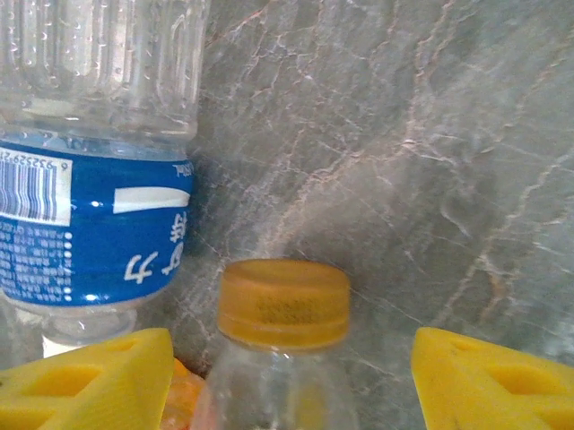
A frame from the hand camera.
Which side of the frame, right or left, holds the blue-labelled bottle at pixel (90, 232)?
left
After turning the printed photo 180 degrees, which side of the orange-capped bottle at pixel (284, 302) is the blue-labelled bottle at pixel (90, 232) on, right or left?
right
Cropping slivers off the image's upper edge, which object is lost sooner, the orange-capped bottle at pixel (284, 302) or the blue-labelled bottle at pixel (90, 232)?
the blue-labelled bottle
